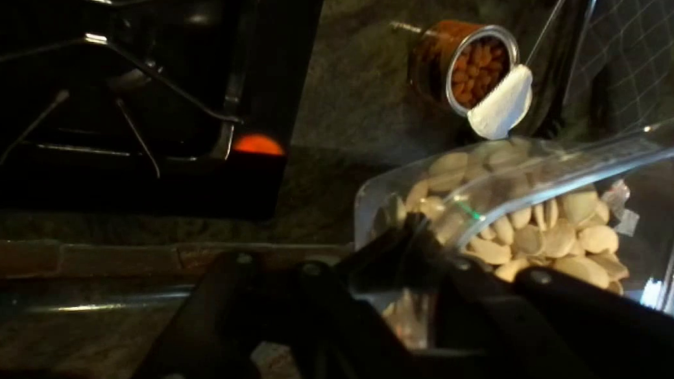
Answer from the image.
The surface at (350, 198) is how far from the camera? 0.534 m.
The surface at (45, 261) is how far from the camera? 0.400 m.
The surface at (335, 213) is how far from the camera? 0.535 m.
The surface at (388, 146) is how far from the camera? 0.529 m.
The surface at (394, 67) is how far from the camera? 0.488 m.
